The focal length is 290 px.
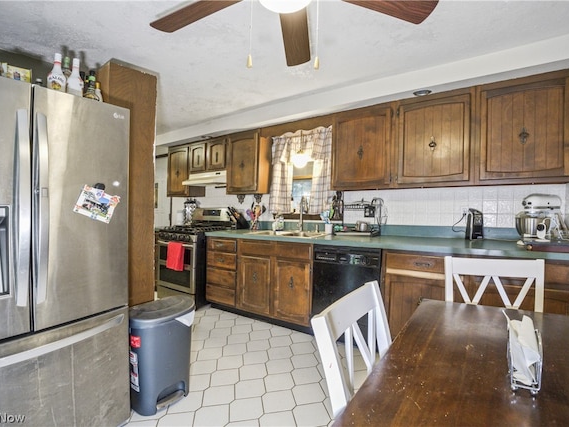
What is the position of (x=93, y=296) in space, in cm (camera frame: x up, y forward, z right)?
(-41, 144, -95)

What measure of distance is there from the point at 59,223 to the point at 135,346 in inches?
31.0

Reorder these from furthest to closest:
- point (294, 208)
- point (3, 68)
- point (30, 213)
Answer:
1. point (294, 208)
2. point (3, 68)
3. point (30, 213)

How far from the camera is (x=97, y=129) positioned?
1.45 m

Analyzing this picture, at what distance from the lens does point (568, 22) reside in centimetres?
171

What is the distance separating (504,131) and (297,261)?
1.94m

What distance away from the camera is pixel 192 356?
2.30 m

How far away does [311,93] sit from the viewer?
2.83 meters

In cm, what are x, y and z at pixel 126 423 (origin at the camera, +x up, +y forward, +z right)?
(-114, 158, -86)

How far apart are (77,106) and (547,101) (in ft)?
9.58

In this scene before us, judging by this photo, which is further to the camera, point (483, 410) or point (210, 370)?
point (210, 370)

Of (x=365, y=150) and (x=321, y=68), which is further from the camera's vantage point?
(x=365, y=150)

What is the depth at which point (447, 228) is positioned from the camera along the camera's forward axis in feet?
8.55

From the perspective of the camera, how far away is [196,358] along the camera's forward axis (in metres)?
2.27

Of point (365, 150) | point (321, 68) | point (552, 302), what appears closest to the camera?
point (552, 302)

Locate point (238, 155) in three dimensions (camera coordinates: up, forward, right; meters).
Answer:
(0.73, 3.65, -0.58)

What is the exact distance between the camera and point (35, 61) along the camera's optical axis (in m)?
2.21

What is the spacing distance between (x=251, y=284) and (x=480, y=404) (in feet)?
8.35

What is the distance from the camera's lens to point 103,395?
1.46m

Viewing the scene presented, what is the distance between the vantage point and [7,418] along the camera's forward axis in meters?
1.14

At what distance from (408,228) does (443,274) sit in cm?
76

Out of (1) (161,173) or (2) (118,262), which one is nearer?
(2) (118,262)

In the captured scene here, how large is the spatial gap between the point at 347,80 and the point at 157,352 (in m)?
2.48
